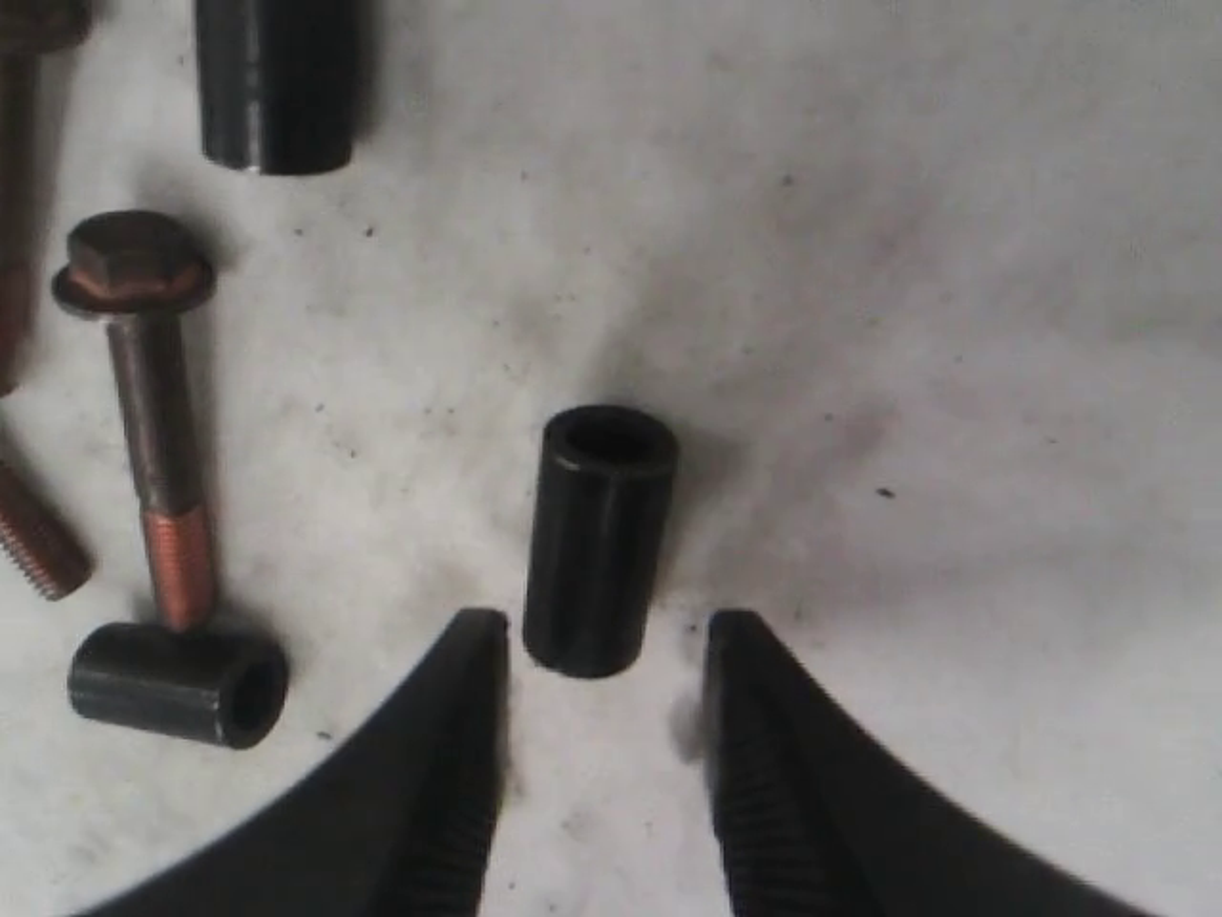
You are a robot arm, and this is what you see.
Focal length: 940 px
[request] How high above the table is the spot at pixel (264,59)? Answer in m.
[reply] Roughly 0.015 metres
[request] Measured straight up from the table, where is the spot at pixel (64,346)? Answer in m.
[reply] Roughly 0.000 metres
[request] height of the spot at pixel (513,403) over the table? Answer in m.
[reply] Roughly 0.000 metres
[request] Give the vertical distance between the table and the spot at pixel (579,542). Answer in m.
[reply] Roughly 0.016 metres
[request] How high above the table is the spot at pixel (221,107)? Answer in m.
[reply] Roughly 0.016 metres
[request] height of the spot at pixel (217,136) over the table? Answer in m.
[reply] Roughly 0.015 metres
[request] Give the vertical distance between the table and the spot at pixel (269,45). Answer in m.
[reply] Roughly 0.015 metres
